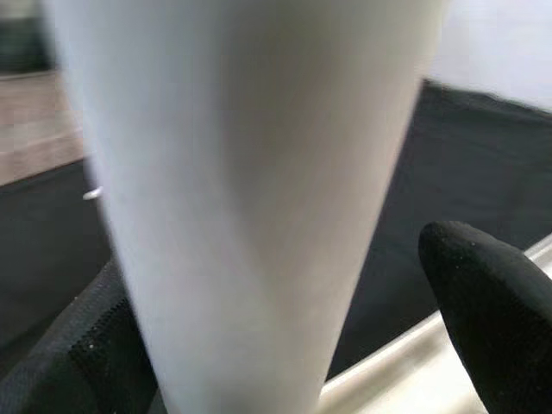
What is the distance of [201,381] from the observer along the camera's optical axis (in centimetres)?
6.4

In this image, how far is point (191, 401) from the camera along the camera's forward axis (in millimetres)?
67

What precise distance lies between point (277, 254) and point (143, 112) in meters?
0.029

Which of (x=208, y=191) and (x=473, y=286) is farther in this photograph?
(x=473, y=286)

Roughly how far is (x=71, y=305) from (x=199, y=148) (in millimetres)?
42

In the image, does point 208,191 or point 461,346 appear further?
point 461,346

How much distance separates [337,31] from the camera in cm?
4.5

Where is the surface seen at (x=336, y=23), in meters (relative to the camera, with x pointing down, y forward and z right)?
(-0.023, 0.044, 0.008)

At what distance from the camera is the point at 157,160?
49mm

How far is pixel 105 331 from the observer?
6.1cm

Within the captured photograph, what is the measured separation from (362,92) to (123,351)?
0.060 metres

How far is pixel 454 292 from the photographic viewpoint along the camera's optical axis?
0.078 meters

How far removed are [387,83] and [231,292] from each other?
0.042 m

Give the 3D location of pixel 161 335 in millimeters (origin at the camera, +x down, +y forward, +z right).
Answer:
(24, 63, -21)

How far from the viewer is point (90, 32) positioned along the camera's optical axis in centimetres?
4.6

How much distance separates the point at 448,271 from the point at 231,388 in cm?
5.4

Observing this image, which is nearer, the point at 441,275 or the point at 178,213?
the point at 178,213

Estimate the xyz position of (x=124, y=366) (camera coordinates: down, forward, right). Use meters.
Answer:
(0.030, 0.063, -0.028)

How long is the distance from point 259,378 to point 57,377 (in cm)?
3.3

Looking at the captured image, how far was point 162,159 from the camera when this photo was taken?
4.9 centimetres

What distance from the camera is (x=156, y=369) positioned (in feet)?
0.226
